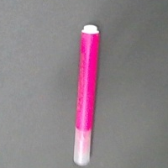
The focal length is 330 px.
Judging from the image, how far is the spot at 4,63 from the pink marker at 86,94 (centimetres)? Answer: 8 centimetres
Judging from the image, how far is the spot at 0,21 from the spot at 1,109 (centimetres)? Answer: 8 centimetres
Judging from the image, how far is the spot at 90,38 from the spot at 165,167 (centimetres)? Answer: 16 centimetres
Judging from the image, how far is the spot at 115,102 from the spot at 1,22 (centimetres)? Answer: 13 centimetres
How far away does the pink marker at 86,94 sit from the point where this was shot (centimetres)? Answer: 31 centimetres
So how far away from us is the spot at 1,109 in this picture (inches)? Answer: 12 inches
